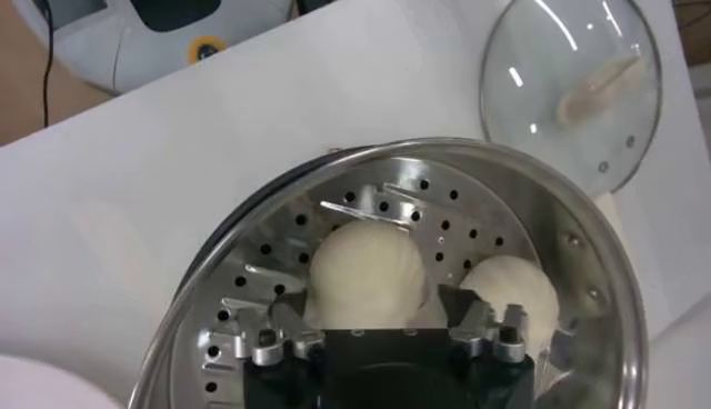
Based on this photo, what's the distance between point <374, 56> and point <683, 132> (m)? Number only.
0.48
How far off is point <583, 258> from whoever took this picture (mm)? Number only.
242
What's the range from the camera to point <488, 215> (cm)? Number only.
27
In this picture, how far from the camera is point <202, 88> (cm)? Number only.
35
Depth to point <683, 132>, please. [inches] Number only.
21
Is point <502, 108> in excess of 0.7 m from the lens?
no
